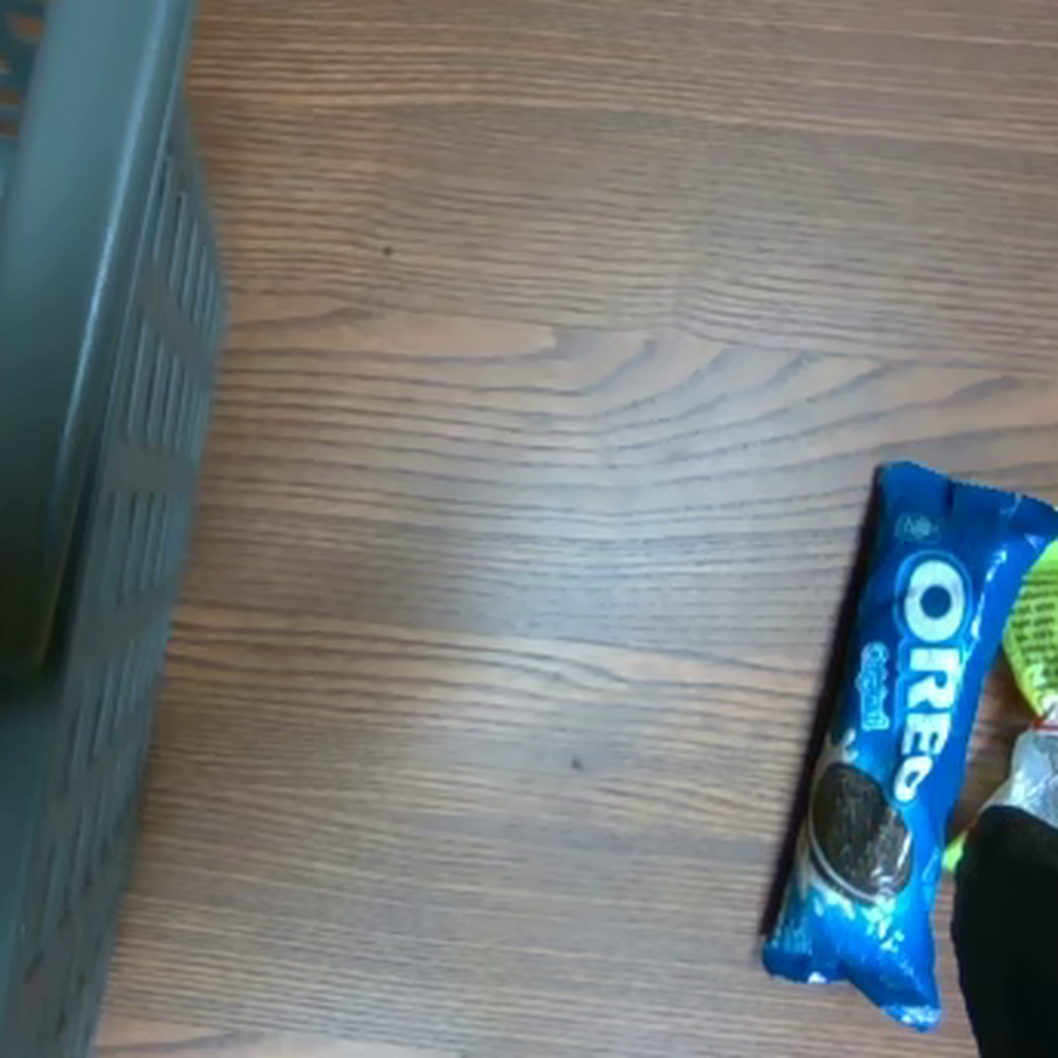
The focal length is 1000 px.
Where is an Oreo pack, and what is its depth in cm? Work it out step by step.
Position in the image: (961, 533)
Endpoints: (851, 979), (973, 487)
Span in pixels = sqrt((973 - 851)^2 + (979 - 487)^2) = 507 px
Physical span ≈ 18.7 cm
Depth = focal length * physical span / span in pixels = 1000 * 18.7 / 507 = 36.9 cm
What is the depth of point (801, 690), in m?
0.39
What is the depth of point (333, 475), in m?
0.39
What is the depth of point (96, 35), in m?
0.13
